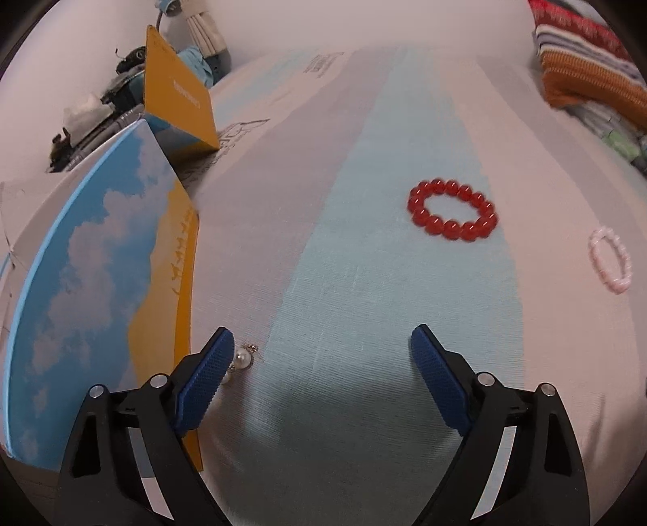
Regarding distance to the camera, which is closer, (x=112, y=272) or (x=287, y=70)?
(x=112, y=272)

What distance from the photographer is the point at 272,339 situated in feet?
0.46

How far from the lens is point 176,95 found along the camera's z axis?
19.3cm

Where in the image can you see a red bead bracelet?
[453, 211]

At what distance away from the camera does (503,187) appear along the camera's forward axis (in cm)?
18.3

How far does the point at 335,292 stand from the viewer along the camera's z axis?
0.15 m

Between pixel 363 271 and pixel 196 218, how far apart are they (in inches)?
6.69

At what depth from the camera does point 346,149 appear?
0.846 ft

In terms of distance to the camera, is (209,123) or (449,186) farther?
(209,123)

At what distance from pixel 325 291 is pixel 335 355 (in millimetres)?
42

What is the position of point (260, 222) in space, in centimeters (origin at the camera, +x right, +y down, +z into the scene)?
(-5.2, -3.7, 20.5)

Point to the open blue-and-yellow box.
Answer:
(97,283)

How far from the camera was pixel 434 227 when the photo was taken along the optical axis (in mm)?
165

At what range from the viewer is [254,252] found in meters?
0.18

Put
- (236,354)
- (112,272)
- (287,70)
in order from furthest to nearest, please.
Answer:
(287,70)
(236,354)
(112,272)

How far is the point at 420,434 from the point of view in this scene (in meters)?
0.09

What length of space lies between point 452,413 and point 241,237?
7.43 inches

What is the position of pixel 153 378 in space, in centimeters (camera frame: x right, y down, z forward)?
(-6.1, 4.1, 6.9)
